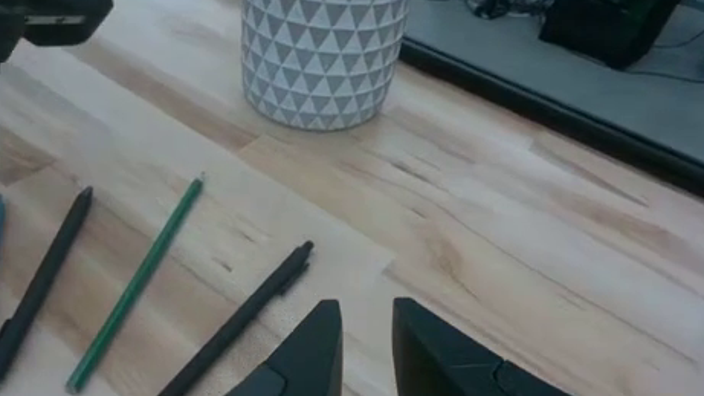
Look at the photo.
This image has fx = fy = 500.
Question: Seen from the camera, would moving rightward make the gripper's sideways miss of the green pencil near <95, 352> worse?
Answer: yes

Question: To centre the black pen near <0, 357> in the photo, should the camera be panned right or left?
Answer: left

